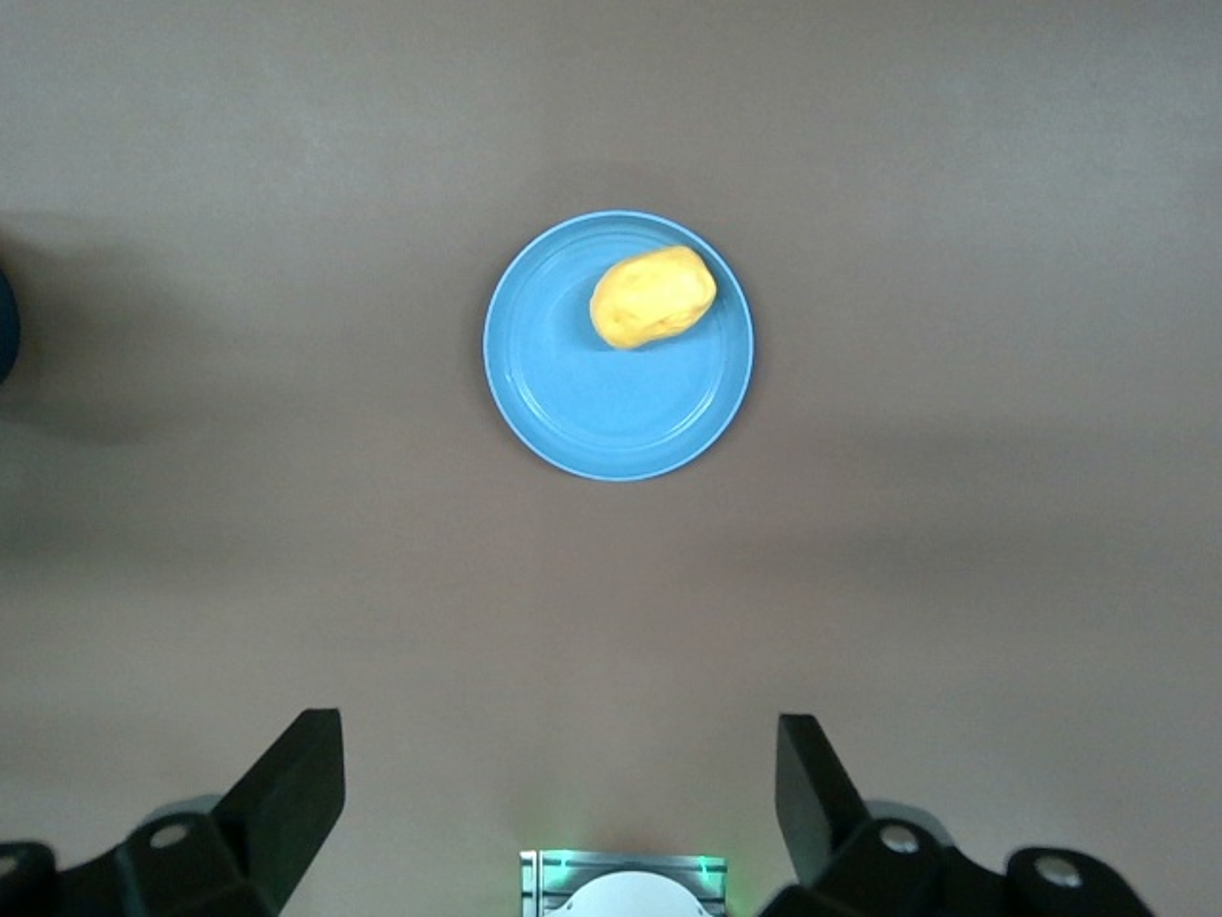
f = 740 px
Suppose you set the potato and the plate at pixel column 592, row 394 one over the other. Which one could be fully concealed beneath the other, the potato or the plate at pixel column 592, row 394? The potato
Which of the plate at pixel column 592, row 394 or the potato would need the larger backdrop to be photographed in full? The plate
